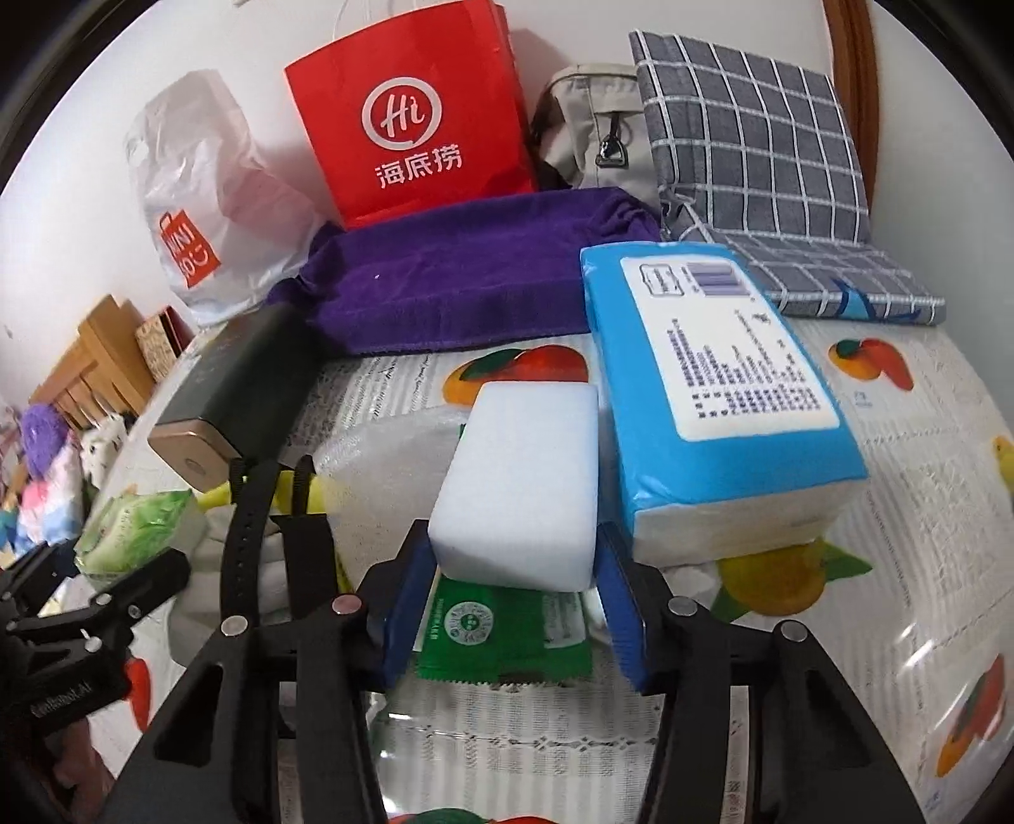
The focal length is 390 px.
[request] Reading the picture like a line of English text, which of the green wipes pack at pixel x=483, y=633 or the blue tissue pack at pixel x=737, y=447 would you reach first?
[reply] the green wipes pack
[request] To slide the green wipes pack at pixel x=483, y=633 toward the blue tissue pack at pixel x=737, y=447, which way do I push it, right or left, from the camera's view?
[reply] right
